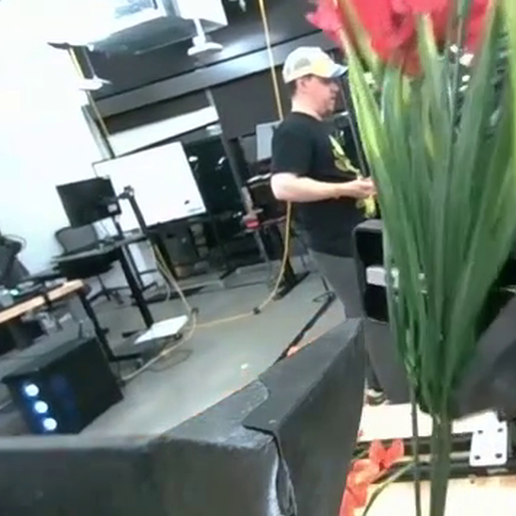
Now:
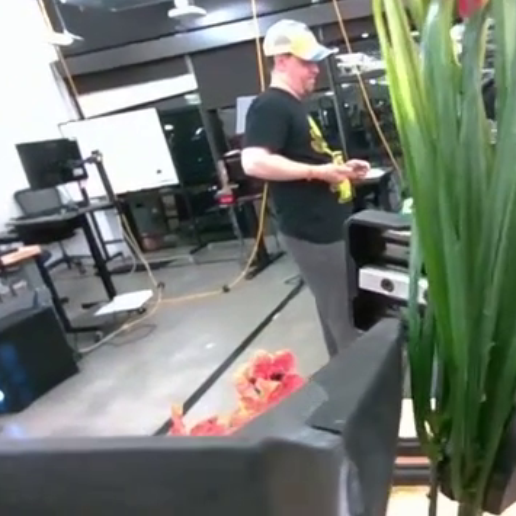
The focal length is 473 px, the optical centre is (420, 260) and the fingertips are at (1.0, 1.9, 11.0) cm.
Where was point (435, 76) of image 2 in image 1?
[390, 125]
